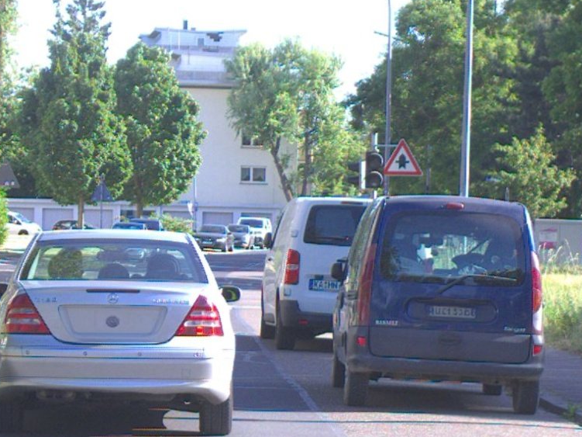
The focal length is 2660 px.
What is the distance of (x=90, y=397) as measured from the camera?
1733 centimetres

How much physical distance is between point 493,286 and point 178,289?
16.9 feet

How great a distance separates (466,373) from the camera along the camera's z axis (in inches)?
853

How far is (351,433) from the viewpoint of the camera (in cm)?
1917

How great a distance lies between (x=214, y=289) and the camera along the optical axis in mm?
17242

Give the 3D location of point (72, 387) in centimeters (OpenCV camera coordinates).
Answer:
(-141, 109, 1710)

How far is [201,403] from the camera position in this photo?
17.9 meters

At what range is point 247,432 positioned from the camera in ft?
59.1

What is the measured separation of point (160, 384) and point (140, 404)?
901 mm

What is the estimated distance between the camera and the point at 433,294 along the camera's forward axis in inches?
852

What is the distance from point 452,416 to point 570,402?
2740 millimetres

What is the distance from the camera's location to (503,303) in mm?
21648

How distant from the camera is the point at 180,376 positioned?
17113 millimetres

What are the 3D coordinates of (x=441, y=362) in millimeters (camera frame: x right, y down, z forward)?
(1215, 1162, 21581)

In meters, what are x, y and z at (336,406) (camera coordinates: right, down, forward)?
(0.38, 1.55, 22.02)
